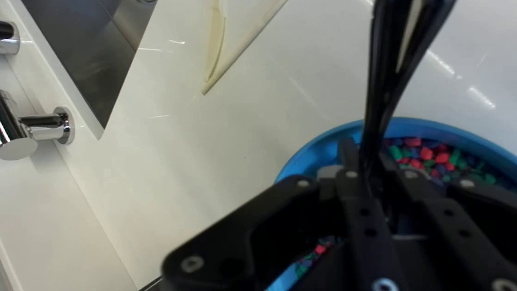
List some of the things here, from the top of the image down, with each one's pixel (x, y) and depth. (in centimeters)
chrome faucet: [20, 136]; 41.9 cm
colorful pebble: [409, 142]; 18.0 cm
colorful pebble: [426, 153]; 17.6 cm
colorful pebble: [443, 157]; 17.2 cm

